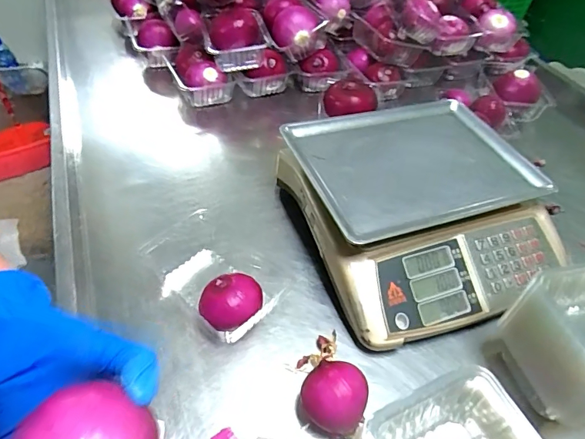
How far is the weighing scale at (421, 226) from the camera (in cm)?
62.0
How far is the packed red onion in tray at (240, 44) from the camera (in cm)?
81.2
